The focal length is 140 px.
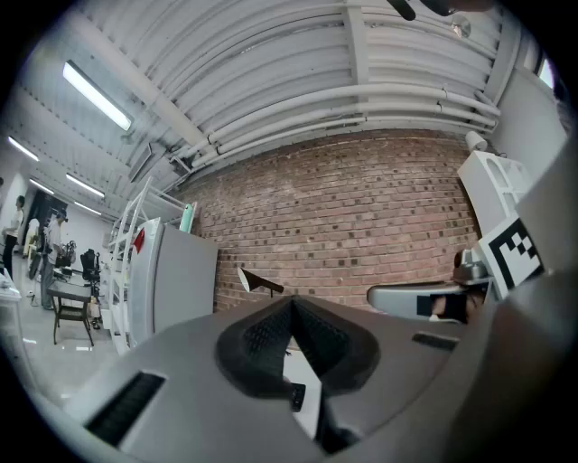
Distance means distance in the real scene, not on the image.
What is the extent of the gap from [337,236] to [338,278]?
27.1 cm

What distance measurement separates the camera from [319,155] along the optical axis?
1.145 meters

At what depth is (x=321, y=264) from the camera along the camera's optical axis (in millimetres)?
864

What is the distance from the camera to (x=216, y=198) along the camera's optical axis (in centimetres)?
141.7

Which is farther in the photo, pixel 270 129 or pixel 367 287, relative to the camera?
pixel 270 129

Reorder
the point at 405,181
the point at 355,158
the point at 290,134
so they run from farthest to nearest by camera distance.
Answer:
the point at 290,134
the point at 355,158
the point at 405,181

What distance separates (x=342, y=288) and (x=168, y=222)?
2135 millimetres

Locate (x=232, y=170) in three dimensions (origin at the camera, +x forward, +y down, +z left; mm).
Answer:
(1485, -729, 682)

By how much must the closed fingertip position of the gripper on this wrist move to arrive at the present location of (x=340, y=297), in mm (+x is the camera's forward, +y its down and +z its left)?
(651, 355, -306)

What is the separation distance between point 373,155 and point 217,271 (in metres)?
1.694

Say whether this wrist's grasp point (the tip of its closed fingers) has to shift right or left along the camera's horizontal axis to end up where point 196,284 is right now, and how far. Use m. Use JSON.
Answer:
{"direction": "left", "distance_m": 0.680}

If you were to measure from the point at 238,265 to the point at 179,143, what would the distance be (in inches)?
77.34

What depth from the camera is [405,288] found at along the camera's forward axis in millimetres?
117

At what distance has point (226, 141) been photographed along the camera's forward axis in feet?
4.307

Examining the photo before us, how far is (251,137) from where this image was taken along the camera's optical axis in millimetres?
1161

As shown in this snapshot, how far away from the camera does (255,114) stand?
3.187 feet

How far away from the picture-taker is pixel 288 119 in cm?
101.7

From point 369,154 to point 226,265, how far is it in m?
1.568

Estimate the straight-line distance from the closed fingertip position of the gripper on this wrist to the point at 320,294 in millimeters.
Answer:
800

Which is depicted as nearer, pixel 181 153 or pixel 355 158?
pixel 355 158

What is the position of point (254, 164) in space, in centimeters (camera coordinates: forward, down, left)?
(138.8, -74.0, 38.9)

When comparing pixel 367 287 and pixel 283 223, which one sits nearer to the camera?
pixel 367 287

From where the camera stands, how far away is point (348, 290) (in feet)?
2.495

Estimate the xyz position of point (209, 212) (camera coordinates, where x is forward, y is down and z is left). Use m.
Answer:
(1.383, -0.215, 0.883)

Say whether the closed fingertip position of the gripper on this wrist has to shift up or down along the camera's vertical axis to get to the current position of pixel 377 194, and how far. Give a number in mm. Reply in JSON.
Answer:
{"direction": "up", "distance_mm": 318}

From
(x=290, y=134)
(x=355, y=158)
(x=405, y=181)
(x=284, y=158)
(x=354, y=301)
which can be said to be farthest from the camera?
(x=284, y=158)

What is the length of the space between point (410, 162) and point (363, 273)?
1.006 metres
